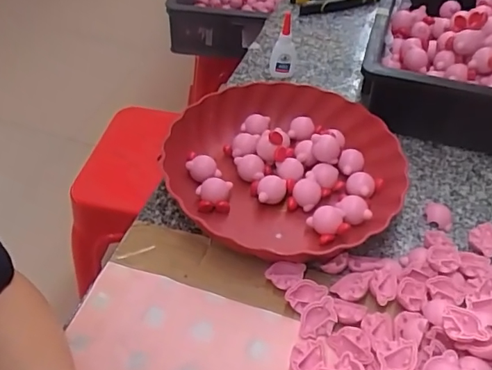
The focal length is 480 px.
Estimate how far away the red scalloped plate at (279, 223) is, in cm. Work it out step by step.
Edges: (162, 167), (407, 167)
Physical size ≈ 25.8 cm
Size in the image = 407 - 162 = 245 px
Distance = focal length · physical size / size in the image = 480 · 25.8 / 245 = 50.5 cm
